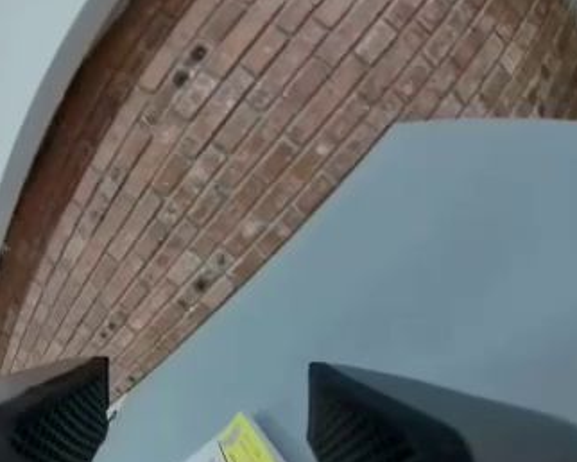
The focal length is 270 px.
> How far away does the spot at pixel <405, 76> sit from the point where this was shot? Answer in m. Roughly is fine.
The spot at pixel <405, 76> sits about 0.58 m away.
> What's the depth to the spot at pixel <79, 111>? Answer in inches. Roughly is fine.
About 20 in.
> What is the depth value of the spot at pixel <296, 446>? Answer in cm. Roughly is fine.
23 cm or so.
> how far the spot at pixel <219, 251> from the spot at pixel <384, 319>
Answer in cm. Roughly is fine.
Just about 46 cm.
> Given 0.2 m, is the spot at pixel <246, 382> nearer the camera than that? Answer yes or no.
No.
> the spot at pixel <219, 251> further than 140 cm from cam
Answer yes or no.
No.
